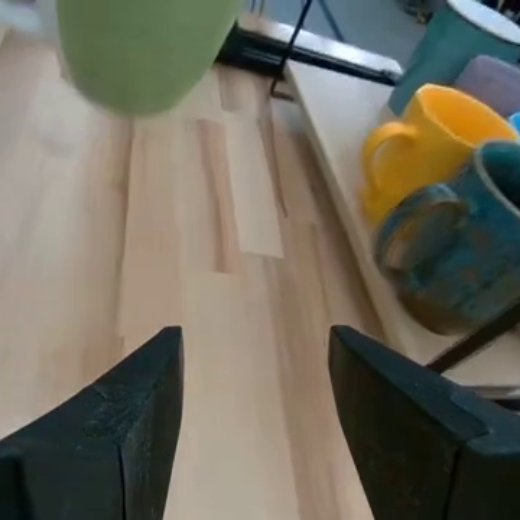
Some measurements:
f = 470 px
Pick the one farther from the gripper's fingertips: the pale green ceramic mug near (136, 45) or the dark mug near (486, 231)? Answer: dark mug
For moving the handle near (434, 197) to the pale green ceramic mug near (136, 45), state the direction in the image: up or down. Answer: up
Relative to the handle near (434, 197), is the pale green ceramic mug near (136, 45) on the left or the right in the image? Answer: left
